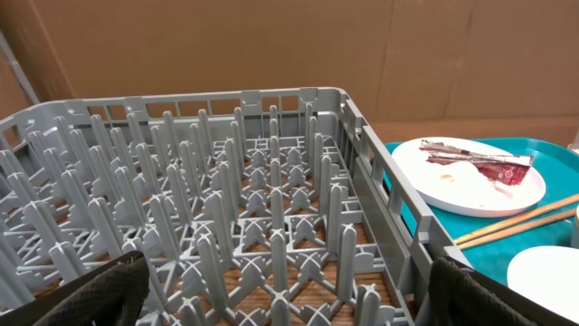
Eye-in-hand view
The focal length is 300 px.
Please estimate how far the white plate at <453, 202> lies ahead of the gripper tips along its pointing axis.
around 217 millimeters
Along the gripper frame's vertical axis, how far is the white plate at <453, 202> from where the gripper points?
down 119 millimeters
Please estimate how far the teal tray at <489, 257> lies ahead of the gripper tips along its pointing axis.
around 153 millimeters
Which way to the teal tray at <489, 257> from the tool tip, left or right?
right
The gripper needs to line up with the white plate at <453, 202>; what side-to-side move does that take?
right 192 millimeters
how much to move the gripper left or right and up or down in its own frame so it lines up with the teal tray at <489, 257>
right 203 millimeters / down 143 millimeters
